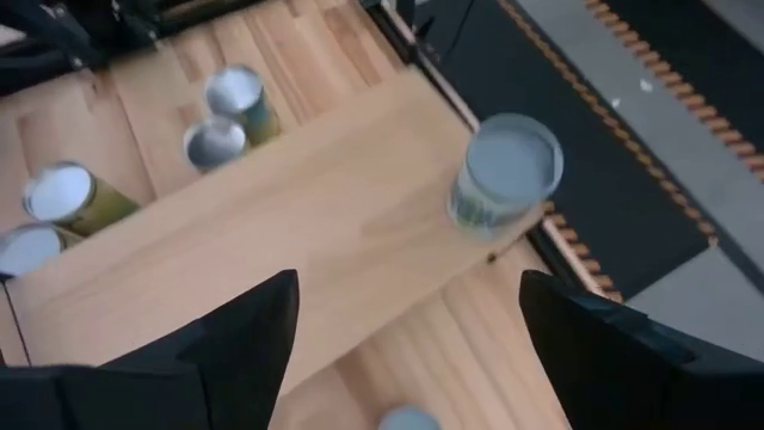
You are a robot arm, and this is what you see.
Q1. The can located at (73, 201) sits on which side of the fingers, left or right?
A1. left

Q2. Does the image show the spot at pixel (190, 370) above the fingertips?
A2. no

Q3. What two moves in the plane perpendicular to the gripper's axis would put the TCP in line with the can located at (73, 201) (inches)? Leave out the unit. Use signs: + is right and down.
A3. (-12.6, 2.6)

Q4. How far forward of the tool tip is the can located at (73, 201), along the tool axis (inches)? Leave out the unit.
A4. 10.8

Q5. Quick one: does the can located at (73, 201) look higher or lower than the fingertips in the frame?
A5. higher

